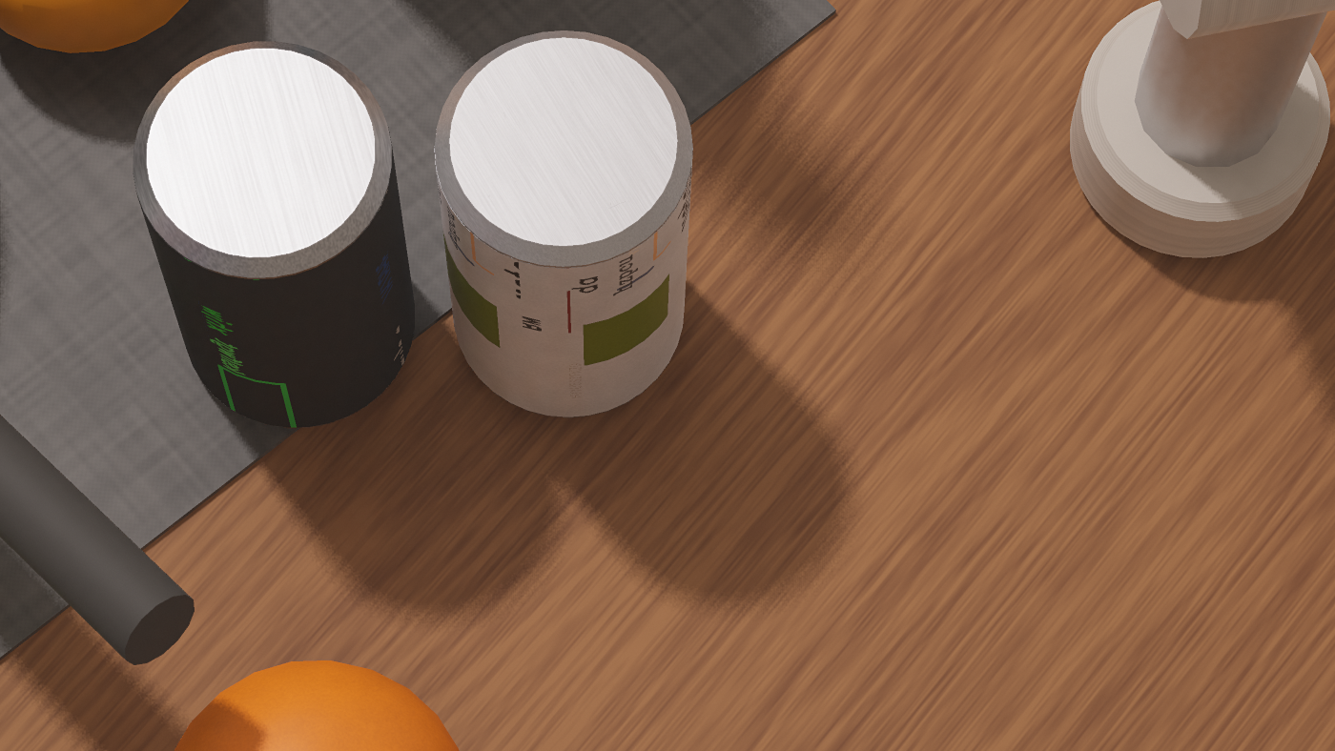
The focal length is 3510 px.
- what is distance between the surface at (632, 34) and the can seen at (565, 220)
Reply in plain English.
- It's about 16.6 cm.
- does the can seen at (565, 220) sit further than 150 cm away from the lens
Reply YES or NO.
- NO.
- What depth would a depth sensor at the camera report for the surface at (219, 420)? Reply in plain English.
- Around 99.5 cm.
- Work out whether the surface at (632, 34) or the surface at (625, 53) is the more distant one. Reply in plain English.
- It would be the surface at (632, 34).
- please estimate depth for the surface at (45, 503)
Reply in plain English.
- The depth is 86.2 cm.
